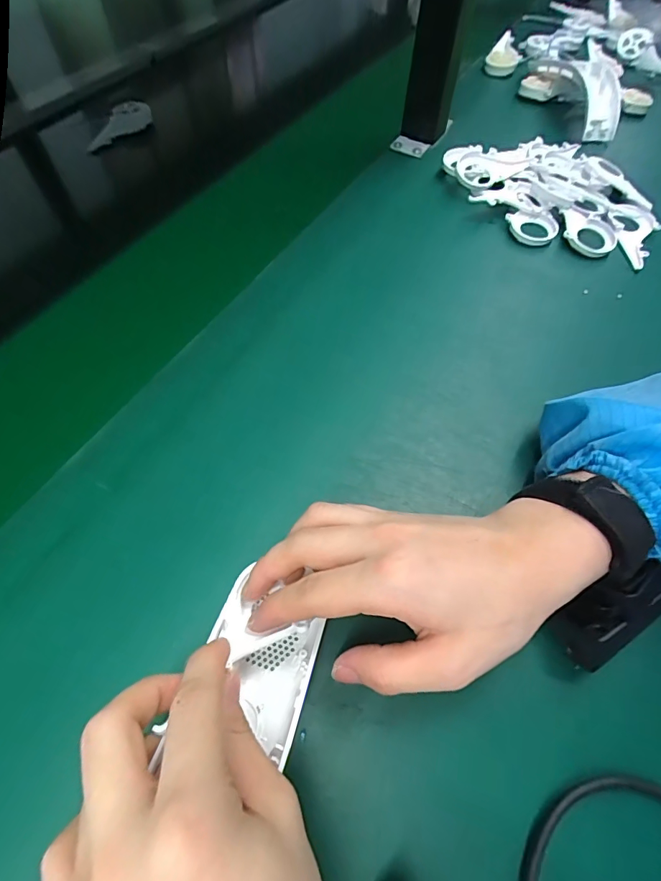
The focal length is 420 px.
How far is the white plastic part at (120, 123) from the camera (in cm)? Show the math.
Opposite edges: (87, 146), (152, 117)
True size ≈ 8.7 cm
Size in pixels = √((152 - 87)² + (146 - 117)²) = 71 px
Depth = focal length · true size / size in pixels = 420 · 8.7 / 71 = 51.5 cm
